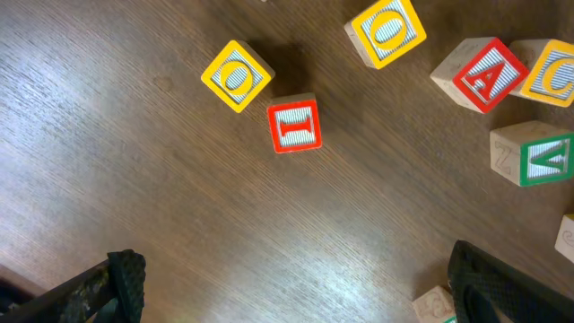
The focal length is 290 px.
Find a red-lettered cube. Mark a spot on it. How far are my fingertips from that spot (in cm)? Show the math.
Where the fingertips would meet: pixel (284, 265), depth ≈ 9.5 cm
Red-lettered cube: pixel (479, 73), depth ≈ 15.8 cm
Ahead = object depth − fingertip depth = 15.8 − 9.5 = 6.3 cm
Right of the fingertips ≈ 10.6 cm
Down from the fingertips ≈ -8.3 cm
Straight-line distance = √(ahead² + right² + down²) = √(6.3² + 10.6² + (-8.3)²) = 14.9 cm
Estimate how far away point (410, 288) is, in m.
0.252
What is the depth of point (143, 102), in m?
0.206
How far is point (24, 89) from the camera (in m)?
0.208
